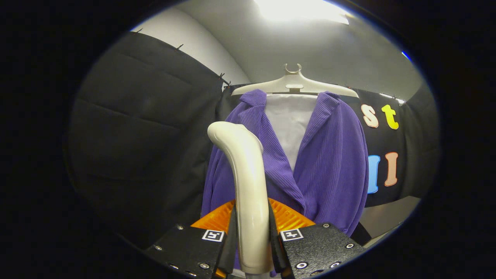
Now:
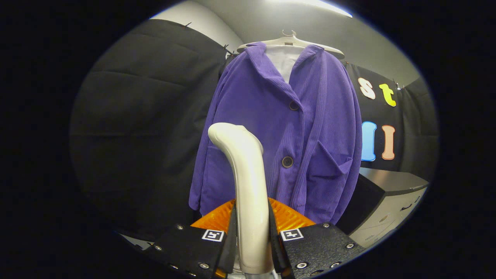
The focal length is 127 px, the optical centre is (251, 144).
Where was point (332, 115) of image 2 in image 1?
[340, 199]
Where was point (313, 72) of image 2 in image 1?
[326, 144]
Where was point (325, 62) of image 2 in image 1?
[341, 123]
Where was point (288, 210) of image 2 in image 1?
on the gripper
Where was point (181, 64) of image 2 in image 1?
[174, 100]
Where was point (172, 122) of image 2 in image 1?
[169, 167]
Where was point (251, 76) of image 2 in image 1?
hidden
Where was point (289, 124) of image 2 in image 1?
hidden
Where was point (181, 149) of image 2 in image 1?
[182, 194]
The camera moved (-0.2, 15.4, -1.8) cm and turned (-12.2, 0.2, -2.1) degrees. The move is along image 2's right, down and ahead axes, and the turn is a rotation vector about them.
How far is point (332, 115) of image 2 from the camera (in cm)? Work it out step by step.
Match in image 1: (340, 199)
Lens distortion: too large to triangulate
Depth ≈ 21.5 cm
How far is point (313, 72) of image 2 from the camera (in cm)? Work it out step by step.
Match in image 1: (326, 144)
Lens distortion: too large to triangulate
Depth ≈ 22.7 cm
